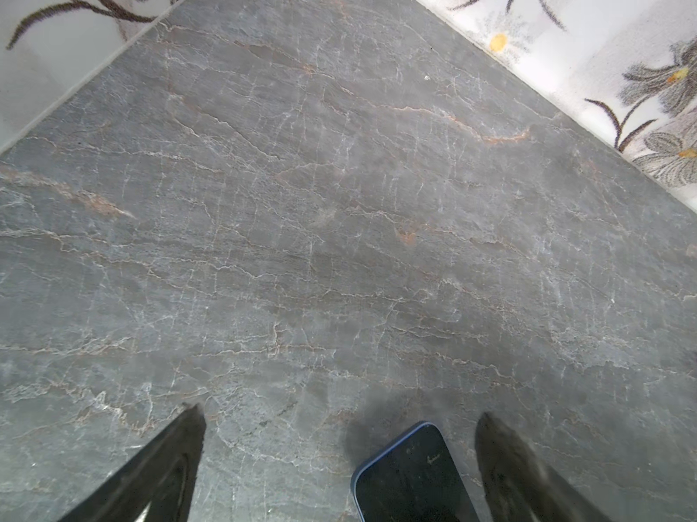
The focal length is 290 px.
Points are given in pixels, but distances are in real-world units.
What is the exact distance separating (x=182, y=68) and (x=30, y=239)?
0.168 meters

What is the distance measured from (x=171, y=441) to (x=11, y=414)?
17.3 centimetres

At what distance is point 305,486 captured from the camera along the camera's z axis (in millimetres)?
198

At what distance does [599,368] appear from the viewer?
0.294 meters

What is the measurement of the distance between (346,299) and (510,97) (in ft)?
1.037

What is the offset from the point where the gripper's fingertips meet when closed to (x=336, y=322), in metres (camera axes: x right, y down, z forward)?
(-0.006, -0.004, 0.136)

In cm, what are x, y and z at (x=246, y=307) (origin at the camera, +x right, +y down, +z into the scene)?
(-7.6, 3.2, 21.5)

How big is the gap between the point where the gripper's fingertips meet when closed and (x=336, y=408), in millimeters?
131

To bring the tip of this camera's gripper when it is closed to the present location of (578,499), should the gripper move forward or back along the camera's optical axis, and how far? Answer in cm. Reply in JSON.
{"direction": "back", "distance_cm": 3.4}

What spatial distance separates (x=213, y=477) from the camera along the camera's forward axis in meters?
0.185

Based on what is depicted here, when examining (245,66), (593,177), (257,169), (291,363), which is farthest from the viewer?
(593,177)

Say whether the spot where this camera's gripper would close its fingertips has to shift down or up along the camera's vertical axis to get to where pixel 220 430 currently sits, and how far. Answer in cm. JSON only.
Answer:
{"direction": "down", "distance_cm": 5.5}

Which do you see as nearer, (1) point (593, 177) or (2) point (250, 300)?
(2) point (250, 300)

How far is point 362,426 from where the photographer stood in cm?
21.7

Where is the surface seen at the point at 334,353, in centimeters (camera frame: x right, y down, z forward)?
(-1.1, 6.7, 22.4)

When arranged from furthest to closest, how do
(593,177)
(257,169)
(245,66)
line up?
(593,177) > (245,66) > (257,169)

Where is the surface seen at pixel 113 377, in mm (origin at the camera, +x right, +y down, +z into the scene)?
(-150, 69, 182)

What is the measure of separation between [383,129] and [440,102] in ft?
0.274

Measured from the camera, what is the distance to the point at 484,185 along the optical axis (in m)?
0.310

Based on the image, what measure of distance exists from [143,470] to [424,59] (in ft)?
1.294

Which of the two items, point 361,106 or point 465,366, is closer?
point 465,366

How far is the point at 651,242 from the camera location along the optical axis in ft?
1.198

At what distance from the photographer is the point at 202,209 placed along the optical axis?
0.731 ft

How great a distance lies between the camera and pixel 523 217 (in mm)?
315

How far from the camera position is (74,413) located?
173 millimetres

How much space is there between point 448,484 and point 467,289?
0.143 m
